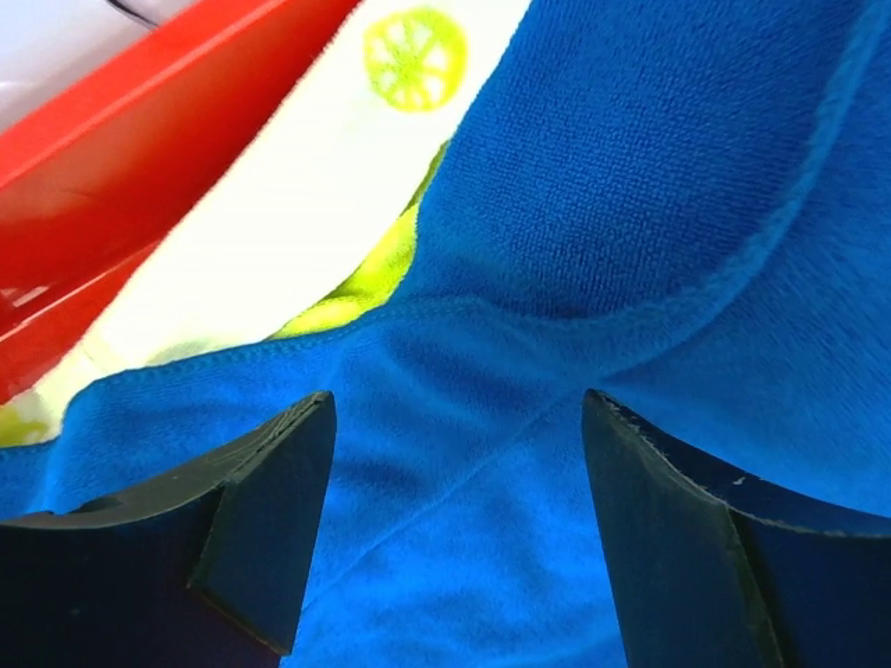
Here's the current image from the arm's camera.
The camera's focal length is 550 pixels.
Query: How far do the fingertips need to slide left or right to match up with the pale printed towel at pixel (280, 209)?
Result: Left: 5.6 cm.
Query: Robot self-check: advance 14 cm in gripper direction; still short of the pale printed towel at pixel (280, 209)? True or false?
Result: False.
